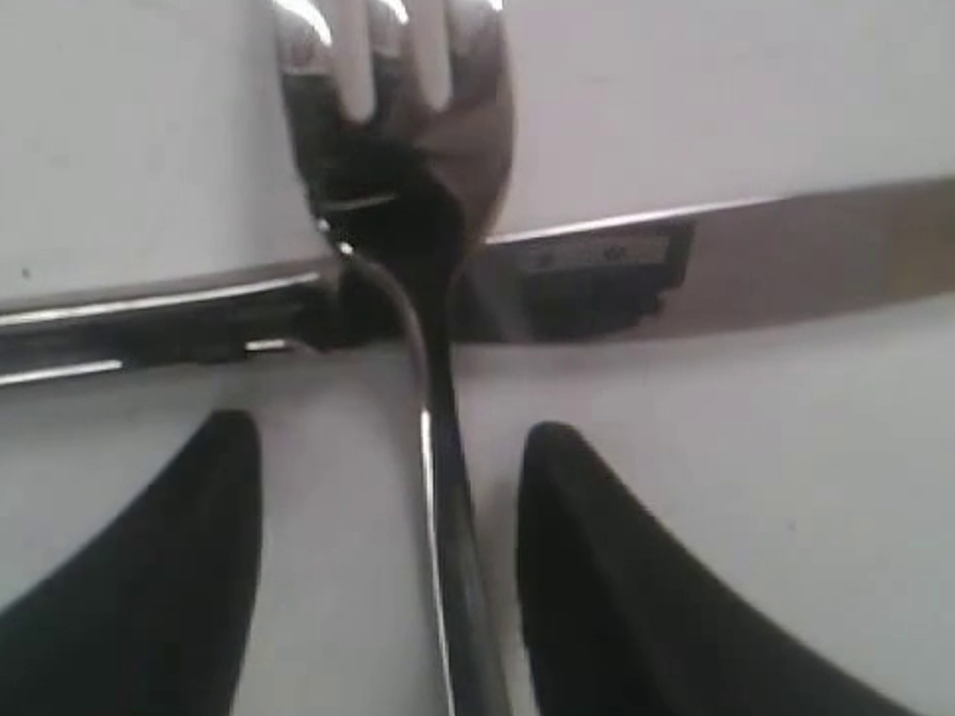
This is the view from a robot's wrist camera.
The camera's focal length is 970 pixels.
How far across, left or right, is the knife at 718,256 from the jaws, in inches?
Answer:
right: 1.5 in
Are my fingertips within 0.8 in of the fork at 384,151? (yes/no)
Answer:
no
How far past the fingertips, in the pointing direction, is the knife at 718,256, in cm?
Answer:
around 0.9 cm
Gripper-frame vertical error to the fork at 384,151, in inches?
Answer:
up: 1.9 in
